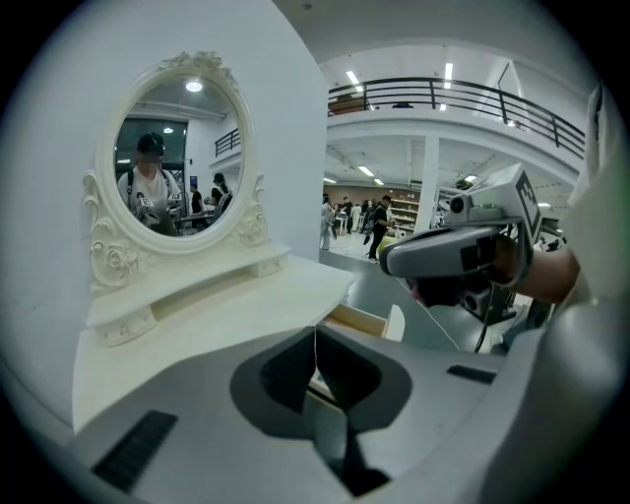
Which is closer: the spot at pixel (378, 166), the spot at pixel (253, 355)?
The spot at pixel (253, 355).
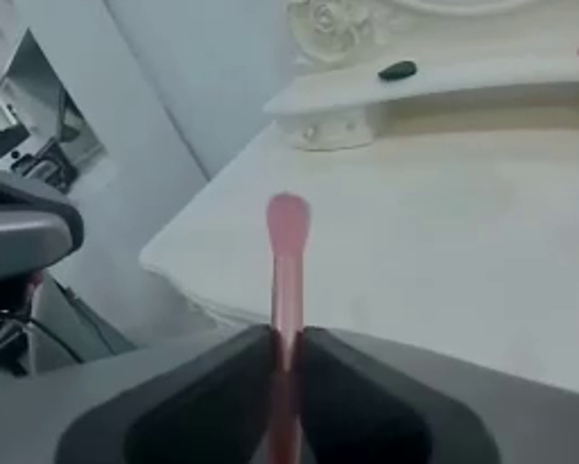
Which is closer: the spot at pixel (12, 80), the spot at pixel (209, 14)?
The spot at pixel (209, 14).
